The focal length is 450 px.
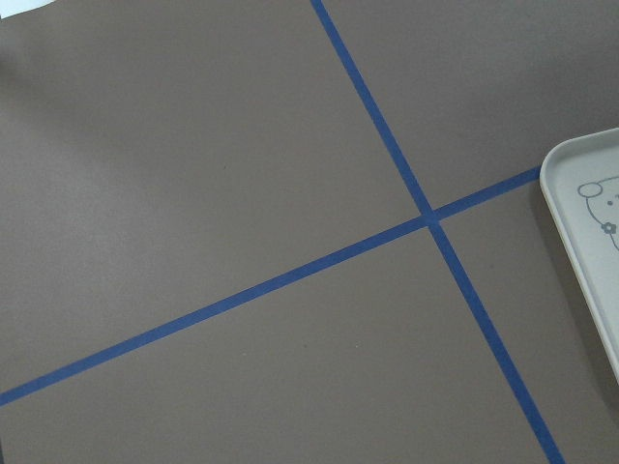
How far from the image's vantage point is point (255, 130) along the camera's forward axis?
41.4cm

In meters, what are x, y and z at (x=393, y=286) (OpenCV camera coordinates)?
(0.066, 0.041, 0.357)

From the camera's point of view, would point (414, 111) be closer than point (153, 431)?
No

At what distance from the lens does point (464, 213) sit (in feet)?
1.199

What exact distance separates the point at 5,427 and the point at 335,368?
0.907 ft

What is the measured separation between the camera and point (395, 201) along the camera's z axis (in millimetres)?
377

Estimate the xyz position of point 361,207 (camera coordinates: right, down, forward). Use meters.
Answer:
(0.043, -0.023, 0.379)

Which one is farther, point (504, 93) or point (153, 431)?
point (504, 93)

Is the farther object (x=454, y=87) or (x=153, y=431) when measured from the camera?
(x=454, y=87)

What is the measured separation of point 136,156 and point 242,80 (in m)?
0.123

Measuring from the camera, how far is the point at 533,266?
34.6 centimetres

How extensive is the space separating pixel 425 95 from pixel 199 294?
0.861 feet

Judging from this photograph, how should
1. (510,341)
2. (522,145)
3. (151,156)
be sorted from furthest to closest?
(151,156) → (522,145) → (510,341)

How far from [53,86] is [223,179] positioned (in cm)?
22.0

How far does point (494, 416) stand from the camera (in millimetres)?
321

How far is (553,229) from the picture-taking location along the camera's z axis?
352 millimetres

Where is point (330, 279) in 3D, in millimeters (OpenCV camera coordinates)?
(16, 37, 366)

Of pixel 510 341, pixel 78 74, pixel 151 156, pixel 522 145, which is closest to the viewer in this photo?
pixel 510 341

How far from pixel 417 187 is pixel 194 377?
0.784 ft

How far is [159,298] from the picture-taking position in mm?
381

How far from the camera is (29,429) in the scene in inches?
14.34

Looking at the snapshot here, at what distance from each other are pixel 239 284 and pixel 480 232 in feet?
0.656

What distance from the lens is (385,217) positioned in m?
0.374
